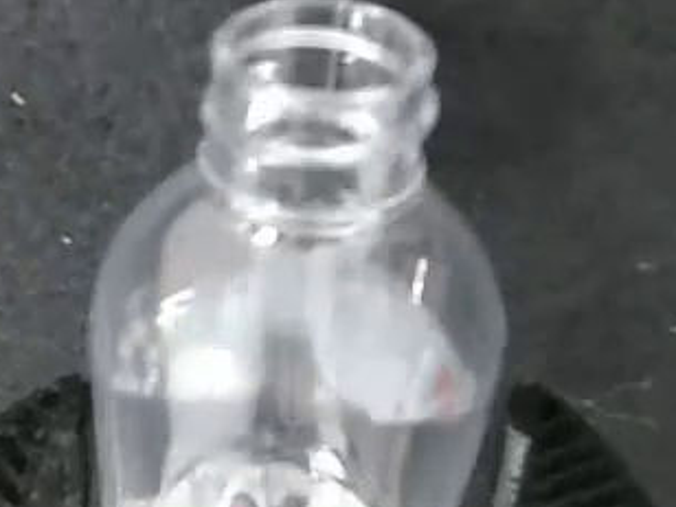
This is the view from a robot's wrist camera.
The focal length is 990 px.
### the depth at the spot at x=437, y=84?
The camera is 10.2 centimeters from the spot at x=437, y=84.

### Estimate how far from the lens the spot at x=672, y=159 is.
Roughly 10.5 centimeters from the viewpoint.

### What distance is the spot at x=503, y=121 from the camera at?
The camera is 10.4 centimeters from the spot at x=503, y=121.

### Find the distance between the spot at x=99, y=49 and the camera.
Roughly 10.3 centimeters.

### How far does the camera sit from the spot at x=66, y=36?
Roughly 10.3 centimeters.

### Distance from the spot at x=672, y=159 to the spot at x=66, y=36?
Just about 6.2 centimeters.

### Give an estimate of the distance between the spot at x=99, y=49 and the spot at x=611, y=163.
The distance is about 5.4 centimeters.

